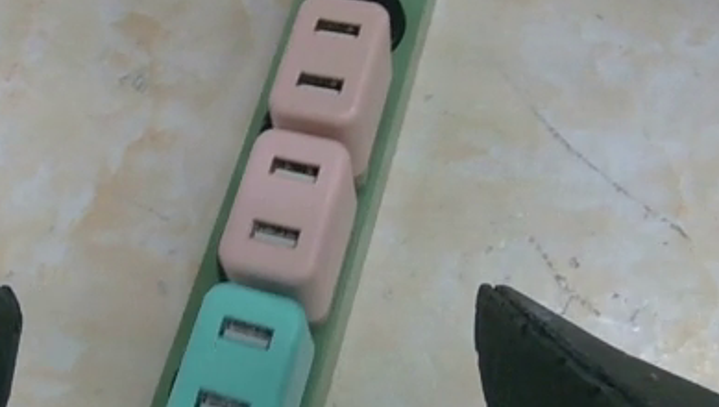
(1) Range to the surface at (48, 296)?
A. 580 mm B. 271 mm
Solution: B. 271 mm
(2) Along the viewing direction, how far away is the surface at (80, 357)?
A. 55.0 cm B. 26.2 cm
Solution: B. 26.2 cm
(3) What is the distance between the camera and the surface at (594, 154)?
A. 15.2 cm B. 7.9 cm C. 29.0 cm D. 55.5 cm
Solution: C. 29.0 cm
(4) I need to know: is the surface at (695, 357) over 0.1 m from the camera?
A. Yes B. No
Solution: A. Yes
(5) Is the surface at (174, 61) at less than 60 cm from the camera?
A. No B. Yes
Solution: B. Yes
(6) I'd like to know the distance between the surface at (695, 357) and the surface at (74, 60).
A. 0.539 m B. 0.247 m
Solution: B. 0.247 m
